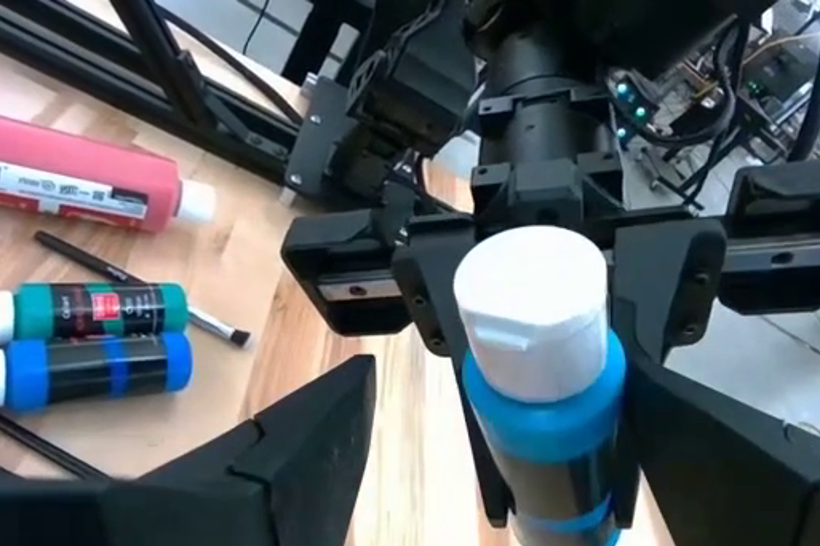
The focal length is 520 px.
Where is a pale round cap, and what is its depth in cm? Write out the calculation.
Location: (533, 273)
Endpoints: (530, 227), (530, 401)
Apparent size = 401 - 227 = 174 px
Physical size ≈ 3.3 cm
Depth = focal length * physical size / apparent size = 520 * 3.3 / 174 = 9.9 cm
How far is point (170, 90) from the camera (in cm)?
39.4
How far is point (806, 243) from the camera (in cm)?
15.8
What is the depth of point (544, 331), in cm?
8.5
